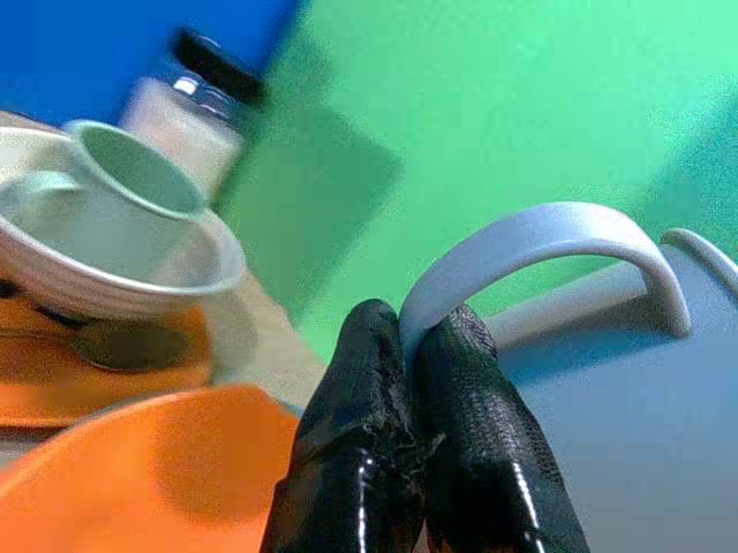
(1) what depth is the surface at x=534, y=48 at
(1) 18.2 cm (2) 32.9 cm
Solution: (2)
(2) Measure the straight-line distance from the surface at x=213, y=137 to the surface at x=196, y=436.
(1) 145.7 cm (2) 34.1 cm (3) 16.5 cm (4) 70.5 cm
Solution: (2)
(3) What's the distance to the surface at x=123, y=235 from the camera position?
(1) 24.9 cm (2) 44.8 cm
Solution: (1)
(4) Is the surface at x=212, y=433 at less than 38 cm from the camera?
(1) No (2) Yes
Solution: (2)
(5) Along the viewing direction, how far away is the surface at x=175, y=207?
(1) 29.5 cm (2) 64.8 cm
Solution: (1)
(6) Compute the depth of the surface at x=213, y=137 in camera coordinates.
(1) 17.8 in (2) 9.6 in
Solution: (1)
